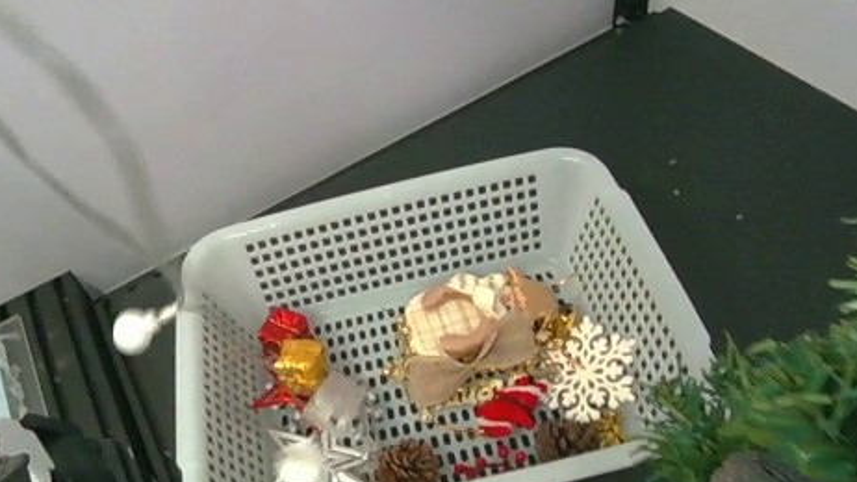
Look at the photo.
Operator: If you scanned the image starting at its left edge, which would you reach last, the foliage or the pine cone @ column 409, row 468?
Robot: the foliage
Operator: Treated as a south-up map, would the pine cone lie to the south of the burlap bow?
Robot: no
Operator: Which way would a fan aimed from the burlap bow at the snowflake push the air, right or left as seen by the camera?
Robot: right
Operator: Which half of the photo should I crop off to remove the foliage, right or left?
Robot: right
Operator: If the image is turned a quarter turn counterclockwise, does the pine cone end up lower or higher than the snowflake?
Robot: lower
